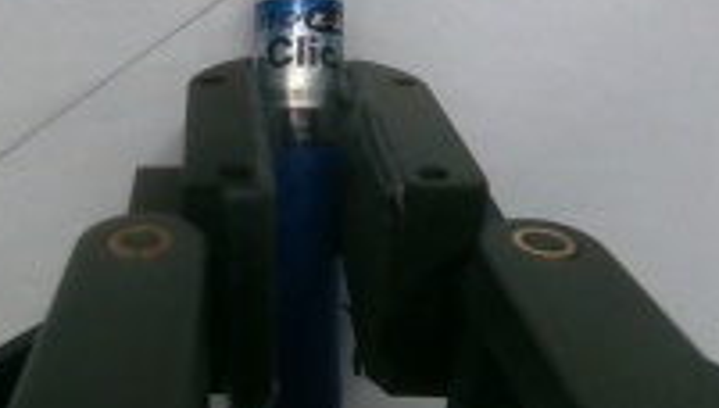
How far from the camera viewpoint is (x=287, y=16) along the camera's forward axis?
94 millimetres

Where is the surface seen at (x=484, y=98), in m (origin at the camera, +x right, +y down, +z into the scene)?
(0.017, -0.015, 0.113)

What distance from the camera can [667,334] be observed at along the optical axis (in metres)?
0.07

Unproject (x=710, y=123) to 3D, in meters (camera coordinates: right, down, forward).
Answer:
(0.050, -0.012, 0.121)

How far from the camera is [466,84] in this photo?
0.11m

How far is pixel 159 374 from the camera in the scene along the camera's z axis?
60 mm

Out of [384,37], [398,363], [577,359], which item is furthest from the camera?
[384,37]

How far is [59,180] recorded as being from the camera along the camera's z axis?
101 mm

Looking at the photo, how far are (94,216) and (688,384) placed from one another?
73 mm

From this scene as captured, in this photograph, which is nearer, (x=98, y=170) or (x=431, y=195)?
(x=431, y=195)

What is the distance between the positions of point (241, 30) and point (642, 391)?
6.7 cm

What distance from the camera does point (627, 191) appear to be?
11.9 cm

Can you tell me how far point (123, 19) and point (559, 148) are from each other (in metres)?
0.06

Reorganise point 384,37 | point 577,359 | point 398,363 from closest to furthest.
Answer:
point 577,359 → point 398,363 → point 384,37

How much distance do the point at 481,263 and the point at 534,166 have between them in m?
0.04

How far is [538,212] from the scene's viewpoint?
11.6cm

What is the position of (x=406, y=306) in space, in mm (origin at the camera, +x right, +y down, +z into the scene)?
(5, 11, 84)

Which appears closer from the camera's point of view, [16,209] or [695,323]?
[16,209]

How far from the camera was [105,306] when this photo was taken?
0.217 feet

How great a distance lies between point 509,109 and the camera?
114 millimetres

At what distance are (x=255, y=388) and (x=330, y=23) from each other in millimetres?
44

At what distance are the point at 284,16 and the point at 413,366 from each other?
4.4cm
